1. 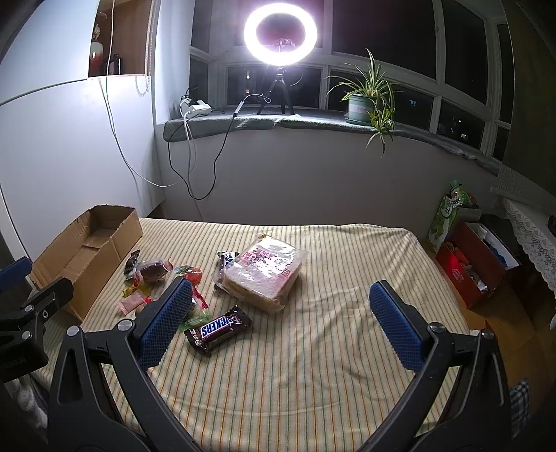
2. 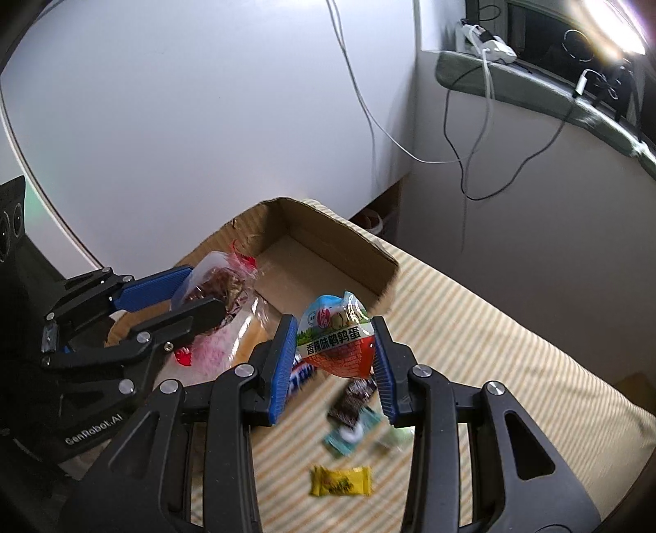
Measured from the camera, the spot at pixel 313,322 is 12 cm away.
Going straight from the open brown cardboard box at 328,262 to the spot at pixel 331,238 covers 3 cm.
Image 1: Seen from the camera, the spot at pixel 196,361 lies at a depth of 20 cm.
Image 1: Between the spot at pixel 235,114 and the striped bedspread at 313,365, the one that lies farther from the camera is the spot at pixel 235,114.
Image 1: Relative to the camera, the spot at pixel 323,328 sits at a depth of 25 cm.
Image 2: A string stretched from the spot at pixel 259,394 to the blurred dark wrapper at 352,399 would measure 14 cm.
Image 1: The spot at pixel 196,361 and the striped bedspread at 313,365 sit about 14 cm from each other.
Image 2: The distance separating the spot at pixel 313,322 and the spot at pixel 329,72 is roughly 33 cm.
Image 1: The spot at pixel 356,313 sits 27 cm from the camera.
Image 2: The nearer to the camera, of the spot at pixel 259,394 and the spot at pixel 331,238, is the spot at pixel 259,394.
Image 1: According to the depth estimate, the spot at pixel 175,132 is 66 cm from the camera.
